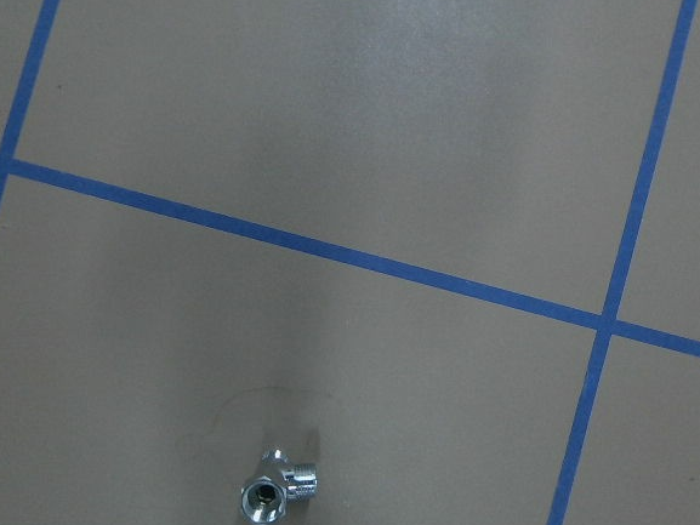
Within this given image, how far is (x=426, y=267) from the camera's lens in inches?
14.46

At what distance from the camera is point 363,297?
1.200 feet

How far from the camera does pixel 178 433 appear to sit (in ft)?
1.181

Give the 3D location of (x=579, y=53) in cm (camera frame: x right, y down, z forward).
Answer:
(15.3, -14.0, 37.3)

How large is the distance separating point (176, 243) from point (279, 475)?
15.8cm

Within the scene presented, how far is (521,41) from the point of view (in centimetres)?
37.2

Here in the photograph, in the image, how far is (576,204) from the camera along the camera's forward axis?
371mm

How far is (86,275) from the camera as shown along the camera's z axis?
361 millimetres

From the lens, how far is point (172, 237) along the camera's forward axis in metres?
0.363

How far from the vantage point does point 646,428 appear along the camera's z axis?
0.368 metres

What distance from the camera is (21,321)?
35.9cm

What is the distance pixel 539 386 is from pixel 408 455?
0.097 meters

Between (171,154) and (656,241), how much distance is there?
0.325 meters

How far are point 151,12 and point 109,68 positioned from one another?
0.045 meters

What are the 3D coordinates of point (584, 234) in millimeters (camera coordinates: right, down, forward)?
(155, -18, 370)

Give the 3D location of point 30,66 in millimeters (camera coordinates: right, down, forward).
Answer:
(-205, -127, 363)

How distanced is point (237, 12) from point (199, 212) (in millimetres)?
133

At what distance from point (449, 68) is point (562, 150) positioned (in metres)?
0.093
